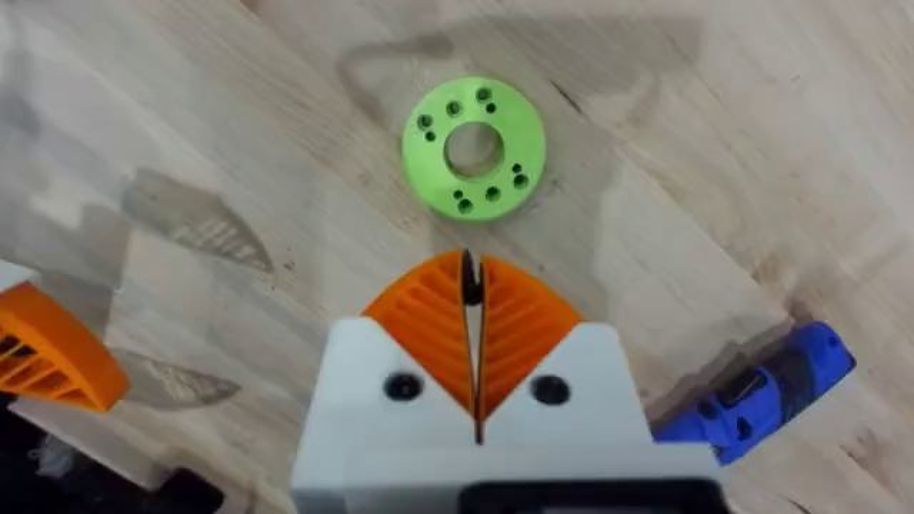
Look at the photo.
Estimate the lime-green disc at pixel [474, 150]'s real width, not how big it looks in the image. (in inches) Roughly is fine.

Approximately 3 in.

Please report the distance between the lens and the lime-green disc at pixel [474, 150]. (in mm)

333 mm from the camera.

